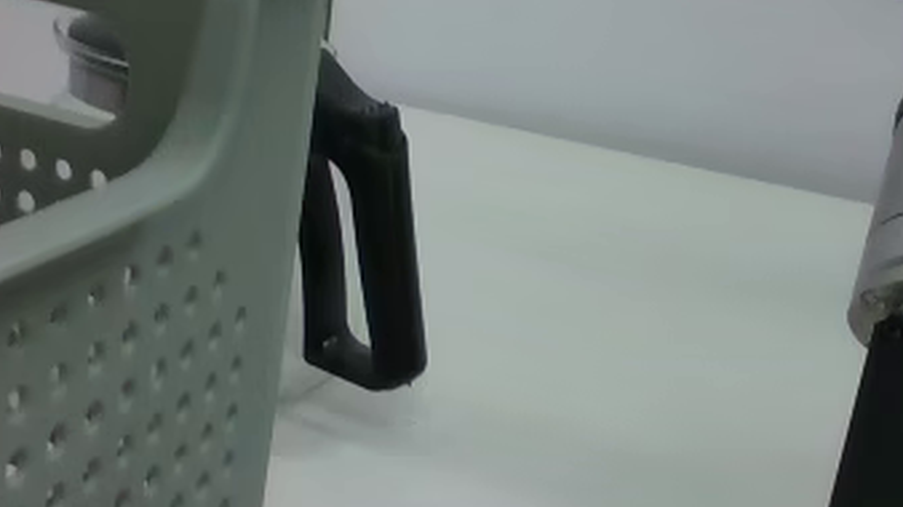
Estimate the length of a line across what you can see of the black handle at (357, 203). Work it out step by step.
Actual size ≈ 9.7 cm
Edge pixels: (351, 80), (367, 389)
Size in pixels = sqrt((367 - 351)^2 + (389 - 80)^2) = 309 px
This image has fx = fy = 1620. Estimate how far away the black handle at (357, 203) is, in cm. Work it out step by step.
Distance from the camera = focal length * actual size / size in pixels = 1620 * 9.7 / 309 = 50.9 cm
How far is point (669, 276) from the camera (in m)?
0.703
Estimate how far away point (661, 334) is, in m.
0.638
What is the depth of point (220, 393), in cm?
29.8
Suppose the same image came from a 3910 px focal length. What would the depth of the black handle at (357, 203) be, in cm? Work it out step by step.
Distance from the camera = focal length * actual size / size in pixels = 3910 * 9.7 / 309 = 122.7 cm
